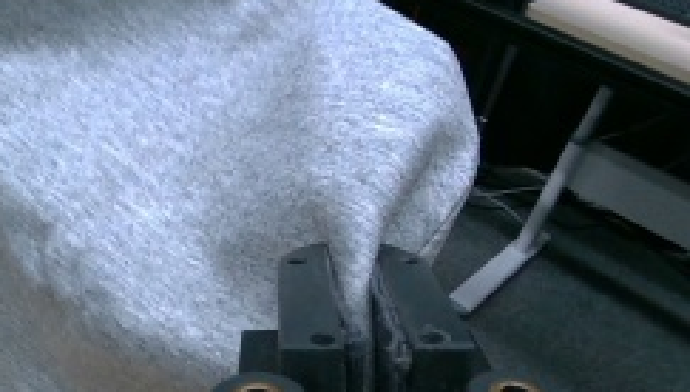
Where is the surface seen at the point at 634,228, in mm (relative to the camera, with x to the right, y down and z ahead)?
(908, 108, 2021)

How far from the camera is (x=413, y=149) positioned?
123mm

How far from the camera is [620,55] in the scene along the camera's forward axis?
1.008 metres

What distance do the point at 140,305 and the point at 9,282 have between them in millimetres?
58

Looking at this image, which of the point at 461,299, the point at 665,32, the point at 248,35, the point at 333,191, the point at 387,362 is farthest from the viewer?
the point at 461,299

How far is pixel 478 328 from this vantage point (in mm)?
1535

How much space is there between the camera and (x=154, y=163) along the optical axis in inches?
6.38

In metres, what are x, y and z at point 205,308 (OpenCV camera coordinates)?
(-0.029, 0.024, 0.127)

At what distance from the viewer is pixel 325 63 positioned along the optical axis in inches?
5.85

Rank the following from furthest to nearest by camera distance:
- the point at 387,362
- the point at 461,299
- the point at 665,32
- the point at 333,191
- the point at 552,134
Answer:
1. the point at 552,134
2. the point at 461,299
3. the point at 665,32
4. the point at 333,191
5. the point at 387,362

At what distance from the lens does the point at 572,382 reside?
4.790 ft

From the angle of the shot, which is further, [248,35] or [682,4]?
[682,4]

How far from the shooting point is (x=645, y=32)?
1.161m

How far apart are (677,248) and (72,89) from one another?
2116mm

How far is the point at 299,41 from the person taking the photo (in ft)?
0.547

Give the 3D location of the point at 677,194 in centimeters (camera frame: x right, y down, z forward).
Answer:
(78.5, 0.1, 153.5)

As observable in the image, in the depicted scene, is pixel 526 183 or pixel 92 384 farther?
pixel 526 183

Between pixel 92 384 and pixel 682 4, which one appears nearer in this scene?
pixel 92 384

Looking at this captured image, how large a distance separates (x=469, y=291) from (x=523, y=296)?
180 mm

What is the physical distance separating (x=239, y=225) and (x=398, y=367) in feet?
0.229

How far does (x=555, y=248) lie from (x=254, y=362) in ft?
6.290

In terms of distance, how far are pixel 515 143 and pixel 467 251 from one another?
558 mm

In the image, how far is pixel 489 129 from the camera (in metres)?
2.202
